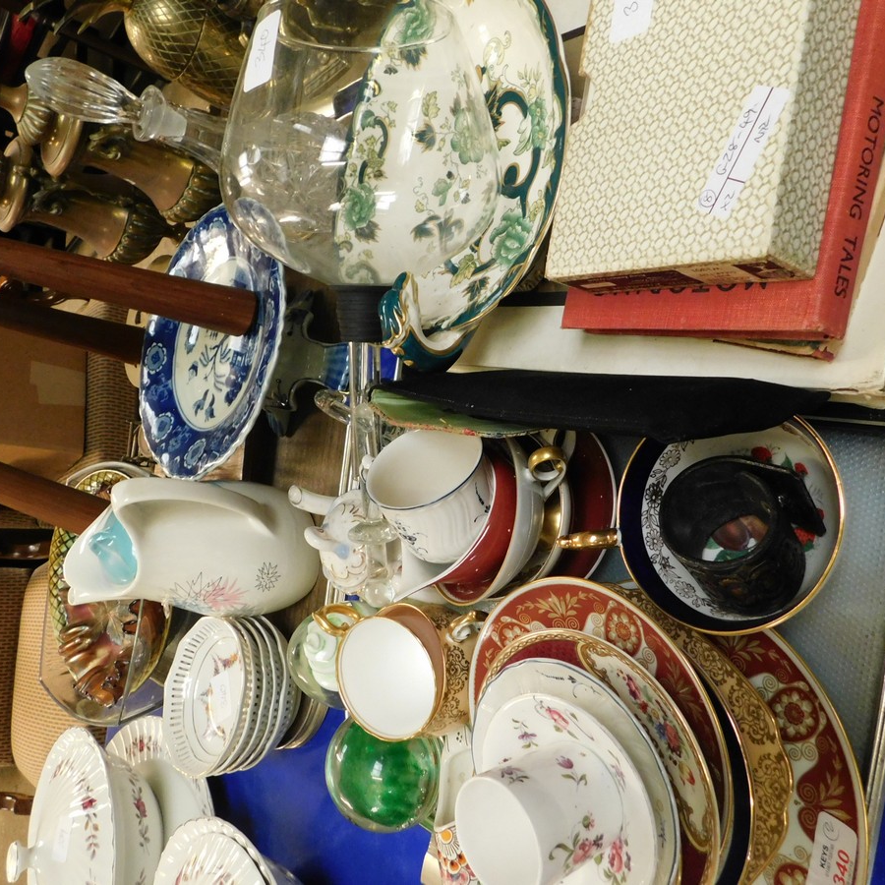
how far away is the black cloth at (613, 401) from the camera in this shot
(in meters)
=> Around 0.495 meters
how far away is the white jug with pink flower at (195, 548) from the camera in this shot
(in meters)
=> Around 0.760 meters
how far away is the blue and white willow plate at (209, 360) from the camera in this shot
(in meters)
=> Around 0.867 meters
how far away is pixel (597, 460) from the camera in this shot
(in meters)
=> Around 0.636 meters
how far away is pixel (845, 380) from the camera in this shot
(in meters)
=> Around 0.470 meters
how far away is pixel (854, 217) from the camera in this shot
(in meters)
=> Around 0.467 meters
